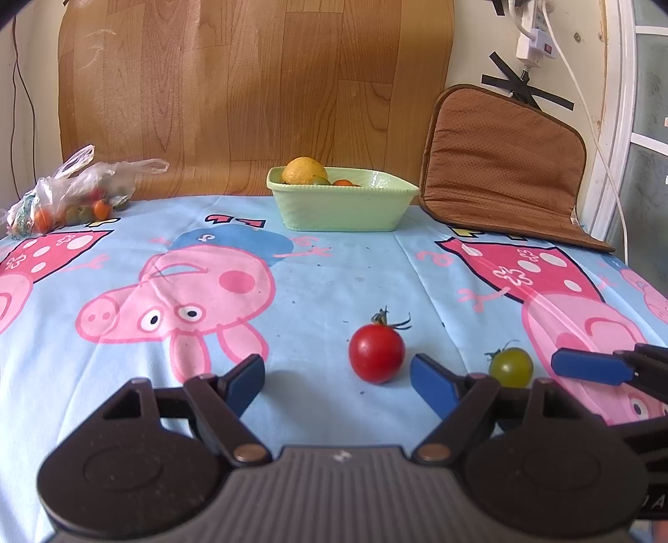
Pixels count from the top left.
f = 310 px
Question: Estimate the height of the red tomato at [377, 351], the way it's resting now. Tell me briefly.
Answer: I'd say 26mm.

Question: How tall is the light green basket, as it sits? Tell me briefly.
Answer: Its top is 51mm up.

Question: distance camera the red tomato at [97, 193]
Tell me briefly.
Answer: The red tomato at [97, 193] sits about 341mm away.

